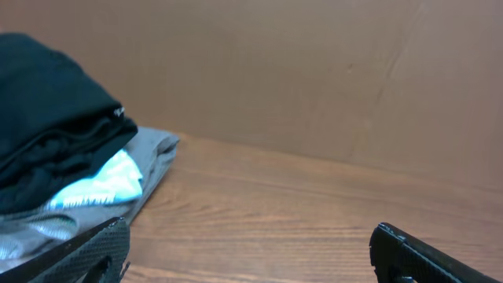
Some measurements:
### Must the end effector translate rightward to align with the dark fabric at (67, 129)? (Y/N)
N

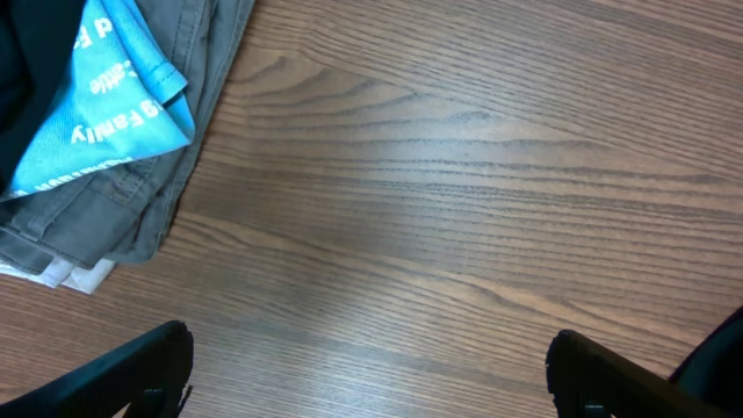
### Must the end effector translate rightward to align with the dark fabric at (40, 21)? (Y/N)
N

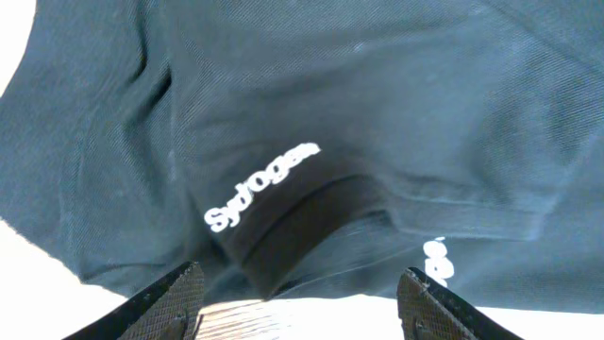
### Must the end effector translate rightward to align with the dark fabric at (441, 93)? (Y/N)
Y

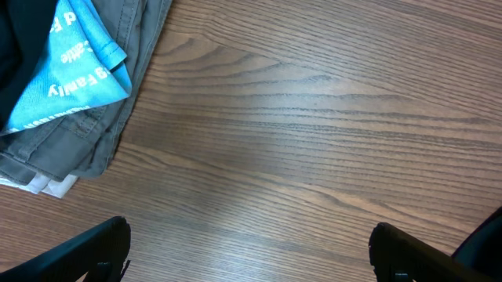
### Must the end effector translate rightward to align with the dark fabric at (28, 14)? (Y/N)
N

